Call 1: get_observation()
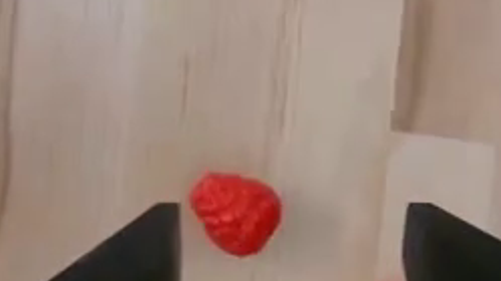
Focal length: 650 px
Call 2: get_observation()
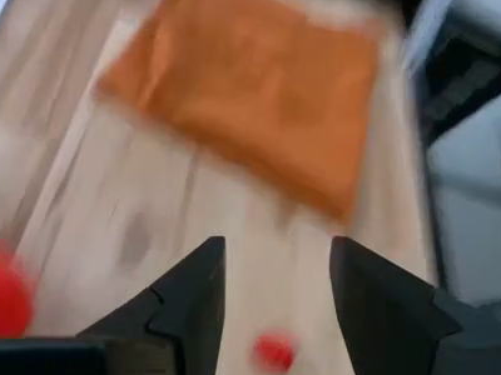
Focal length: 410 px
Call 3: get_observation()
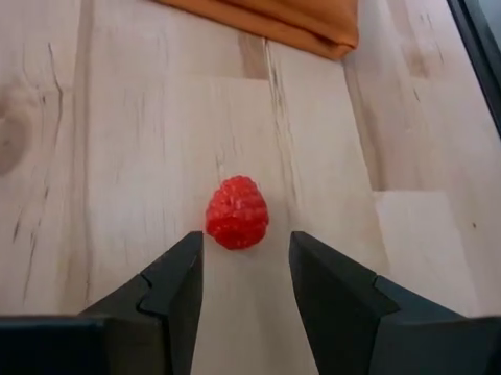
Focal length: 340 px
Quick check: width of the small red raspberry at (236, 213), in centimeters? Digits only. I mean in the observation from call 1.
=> 2.5
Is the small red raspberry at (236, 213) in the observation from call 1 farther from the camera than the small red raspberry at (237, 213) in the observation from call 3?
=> yes
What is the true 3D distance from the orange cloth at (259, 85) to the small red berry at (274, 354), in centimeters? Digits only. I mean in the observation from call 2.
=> 22.8
